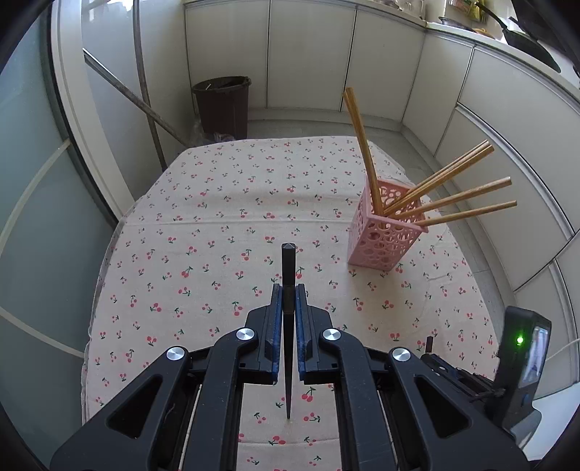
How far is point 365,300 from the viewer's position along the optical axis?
0.27m

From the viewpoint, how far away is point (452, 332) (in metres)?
0.24

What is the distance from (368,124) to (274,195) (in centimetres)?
110.7

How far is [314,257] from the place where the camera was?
30.8 centimetres

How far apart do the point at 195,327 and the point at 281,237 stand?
0.566 feet

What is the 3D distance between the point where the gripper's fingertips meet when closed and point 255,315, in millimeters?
38

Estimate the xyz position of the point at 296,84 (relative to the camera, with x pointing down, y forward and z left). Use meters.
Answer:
(-0.770, 0.948, -0.035)

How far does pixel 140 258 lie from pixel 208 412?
31.9 centimetres

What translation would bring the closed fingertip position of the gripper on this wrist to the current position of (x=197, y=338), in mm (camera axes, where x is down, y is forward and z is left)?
(85, 97, 108)

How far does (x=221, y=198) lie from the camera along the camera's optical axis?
36.1 centimetres

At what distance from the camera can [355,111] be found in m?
0.22

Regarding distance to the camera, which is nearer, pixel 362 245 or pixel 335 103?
pixel 362 245

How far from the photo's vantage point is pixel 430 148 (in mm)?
907

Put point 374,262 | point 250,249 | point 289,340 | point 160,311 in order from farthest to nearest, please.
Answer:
point 250,249
point 374,262
point 160,311
point 289,340

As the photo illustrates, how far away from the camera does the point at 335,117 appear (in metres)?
1.12

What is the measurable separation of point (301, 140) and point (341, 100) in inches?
31.04

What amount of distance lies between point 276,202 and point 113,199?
12.39 inches

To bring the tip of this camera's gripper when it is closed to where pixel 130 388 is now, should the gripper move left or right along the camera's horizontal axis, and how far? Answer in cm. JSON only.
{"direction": "left", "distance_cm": 4.9}

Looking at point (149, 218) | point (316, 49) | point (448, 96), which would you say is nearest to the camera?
point (149, 218)

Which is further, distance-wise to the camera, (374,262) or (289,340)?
(374,262)

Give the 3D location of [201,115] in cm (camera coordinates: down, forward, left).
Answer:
(-52.8, 81.4, 38.4)

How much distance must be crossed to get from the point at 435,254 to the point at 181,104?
108.6 centimetres

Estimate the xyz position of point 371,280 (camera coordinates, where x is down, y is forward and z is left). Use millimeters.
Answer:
(60, 289, -112)

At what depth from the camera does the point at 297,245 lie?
0.32 metres

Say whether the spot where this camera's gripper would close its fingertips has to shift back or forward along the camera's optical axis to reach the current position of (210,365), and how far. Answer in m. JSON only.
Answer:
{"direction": "back", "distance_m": 0.070}

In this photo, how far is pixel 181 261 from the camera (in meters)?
0.29

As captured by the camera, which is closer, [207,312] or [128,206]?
[207,312]
